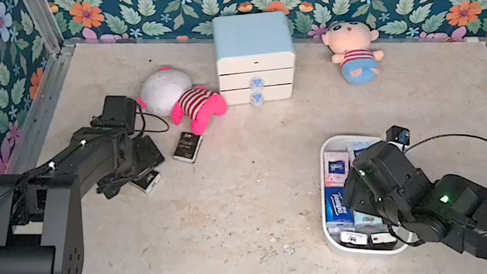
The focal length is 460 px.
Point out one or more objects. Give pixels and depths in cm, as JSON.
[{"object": "black packet", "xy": [189, 146], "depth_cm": 100.6}, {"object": "small blue-top drawer cabinet", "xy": [255, 51], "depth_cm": 99.0}]
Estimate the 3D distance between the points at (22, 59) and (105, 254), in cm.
53.6
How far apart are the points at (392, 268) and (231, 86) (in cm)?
49.5
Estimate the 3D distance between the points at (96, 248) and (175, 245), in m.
0.16
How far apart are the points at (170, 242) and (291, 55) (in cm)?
45.5
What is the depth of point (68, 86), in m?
1.15
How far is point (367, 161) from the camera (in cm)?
62.0
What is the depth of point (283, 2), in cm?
117.4
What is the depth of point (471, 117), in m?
1.09
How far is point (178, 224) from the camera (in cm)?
91.4
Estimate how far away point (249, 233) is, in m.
0.91
